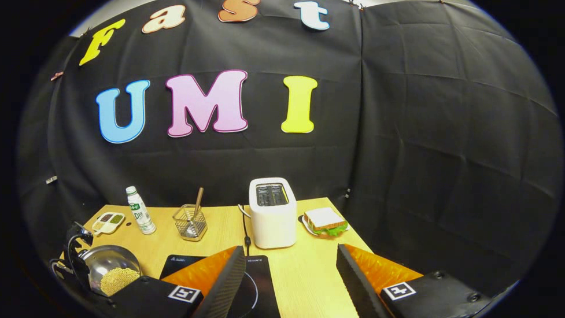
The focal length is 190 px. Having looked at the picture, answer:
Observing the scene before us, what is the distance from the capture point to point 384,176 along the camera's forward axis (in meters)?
0.846

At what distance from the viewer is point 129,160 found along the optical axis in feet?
2.275

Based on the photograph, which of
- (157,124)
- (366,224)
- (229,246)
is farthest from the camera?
(366,224)

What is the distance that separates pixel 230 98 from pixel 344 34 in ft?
2.634

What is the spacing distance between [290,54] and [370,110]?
536mm

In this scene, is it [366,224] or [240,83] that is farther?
[366,224]

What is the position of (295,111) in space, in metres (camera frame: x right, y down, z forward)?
(0.063, -0.263, 0.871)

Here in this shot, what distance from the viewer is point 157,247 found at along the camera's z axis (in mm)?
435

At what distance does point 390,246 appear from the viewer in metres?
0.776

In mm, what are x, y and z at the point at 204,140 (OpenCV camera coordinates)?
(-359, -100, 797)

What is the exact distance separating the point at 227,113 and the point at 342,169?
700 mm

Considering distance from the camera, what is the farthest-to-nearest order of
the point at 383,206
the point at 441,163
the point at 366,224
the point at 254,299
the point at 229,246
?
the point at 366,224 > the point at 383,206 > the point at 441,163 > the point at 229,246 > the point at 254,299

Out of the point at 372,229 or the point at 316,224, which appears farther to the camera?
the point at 372,229

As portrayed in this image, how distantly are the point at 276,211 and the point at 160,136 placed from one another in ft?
2.255

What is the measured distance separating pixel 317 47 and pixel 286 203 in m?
0.892

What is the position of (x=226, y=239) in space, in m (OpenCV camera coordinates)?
(-0.183, 0.290, 0.526)

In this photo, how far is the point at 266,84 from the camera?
80.3 centimetres

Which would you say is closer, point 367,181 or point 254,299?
point 254,299

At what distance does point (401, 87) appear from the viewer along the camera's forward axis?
71.1 cm

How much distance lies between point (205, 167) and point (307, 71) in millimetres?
735

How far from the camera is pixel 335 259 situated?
16.37 inches

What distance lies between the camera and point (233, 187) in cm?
88.6

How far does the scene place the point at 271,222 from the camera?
0.443 metres
